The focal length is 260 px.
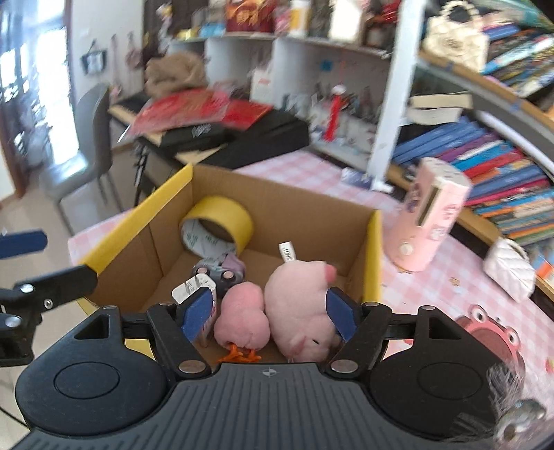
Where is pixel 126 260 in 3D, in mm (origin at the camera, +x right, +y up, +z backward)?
(-139, -29, -225)

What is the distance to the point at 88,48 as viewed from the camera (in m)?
1.359

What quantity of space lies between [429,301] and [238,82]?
1.100 m

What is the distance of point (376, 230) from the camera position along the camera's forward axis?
0.782 feet

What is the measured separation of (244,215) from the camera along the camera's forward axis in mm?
309

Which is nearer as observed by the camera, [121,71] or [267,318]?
[267,318]

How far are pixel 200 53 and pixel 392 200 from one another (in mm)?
1141

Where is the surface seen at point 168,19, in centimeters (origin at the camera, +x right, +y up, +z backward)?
(-70.5, 148.9, -126.5)

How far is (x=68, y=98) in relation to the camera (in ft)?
5.177

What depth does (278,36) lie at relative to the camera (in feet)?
1.969

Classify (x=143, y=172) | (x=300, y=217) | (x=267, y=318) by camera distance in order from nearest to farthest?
(x=267, y=318) < (x=300, y=217) < (x=143, y=172)

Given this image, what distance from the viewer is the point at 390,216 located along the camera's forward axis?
458 millimetres

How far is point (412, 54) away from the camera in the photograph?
0.348 m

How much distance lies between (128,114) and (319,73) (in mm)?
731

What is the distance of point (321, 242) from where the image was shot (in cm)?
31.0

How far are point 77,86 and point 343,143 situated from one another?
7.376 feet

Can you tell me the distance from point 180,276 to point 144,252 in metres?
0.070

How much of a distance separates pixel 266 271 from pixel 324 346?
14.2 centimetres

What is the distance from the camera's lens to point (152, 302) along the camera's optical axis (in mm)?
279

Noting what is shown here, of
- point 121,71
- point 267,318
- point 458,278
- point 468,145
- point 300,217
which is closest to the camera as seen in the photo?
point 267,318

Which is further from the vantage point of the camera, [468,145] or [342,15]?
[468,145]

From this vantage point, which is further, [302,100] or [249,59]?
[249,59]

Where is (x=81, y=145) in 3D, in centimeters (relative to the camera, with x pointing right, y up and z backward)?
(-110.1, 50.2, -116.9)
